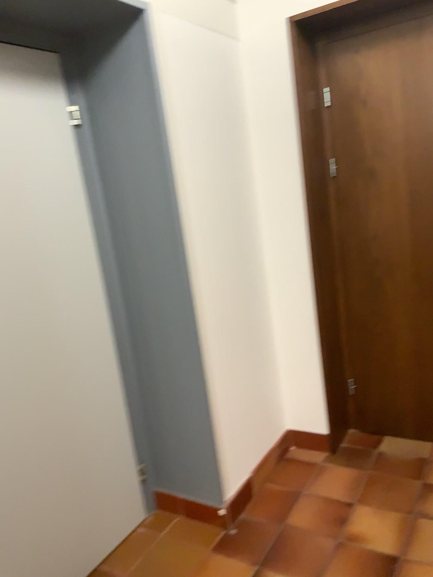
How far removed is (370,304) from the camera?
261 cm

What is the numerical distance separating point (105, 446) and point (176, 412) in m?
0.34

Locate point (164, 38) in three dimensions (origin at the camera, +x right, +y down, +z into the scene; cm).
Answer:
(-19, -93, 183)

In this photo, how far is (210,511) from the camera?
7.31 ft

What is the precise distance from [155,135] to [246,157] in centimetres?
59

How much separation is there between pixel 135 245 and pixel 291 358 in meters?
1.10

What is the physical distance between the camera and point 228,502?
2.23m

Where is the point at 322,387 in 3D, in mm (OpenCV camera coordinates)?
(580, 572, 2607)

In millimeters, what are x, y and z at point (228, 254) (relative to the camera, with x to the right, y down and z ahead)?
(56, -126, 2199)

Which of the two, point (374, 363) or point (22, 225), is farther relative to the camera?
point (374, 363)

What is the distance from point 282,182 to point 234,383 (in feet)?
3.35

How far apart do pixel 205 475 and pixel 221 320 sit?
0.72 metres

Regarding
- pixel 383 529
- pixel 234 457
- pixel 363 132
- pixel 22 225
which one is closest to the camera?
pixel 22 225

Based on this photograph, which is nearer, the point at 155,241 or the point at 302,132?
the point at 155,241

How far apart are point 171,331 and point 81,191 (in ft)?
2.29

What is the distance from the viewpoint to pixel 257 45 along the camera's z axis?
2316 millimetres

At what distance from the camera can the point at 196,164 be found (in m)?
2.00

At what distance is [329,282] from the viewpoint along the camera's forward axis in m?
2.59

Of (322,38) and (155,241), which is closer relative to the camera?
(155,241)

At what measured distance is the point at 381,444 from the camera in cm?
261

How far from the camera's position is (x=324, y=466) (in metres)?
2.49

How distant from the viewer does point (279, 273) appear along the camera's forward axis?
2.56 metres

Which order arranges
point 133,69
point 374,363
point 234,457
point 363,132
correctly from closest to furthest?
point 133,69
point 234,457
point 363,132
point 374,363
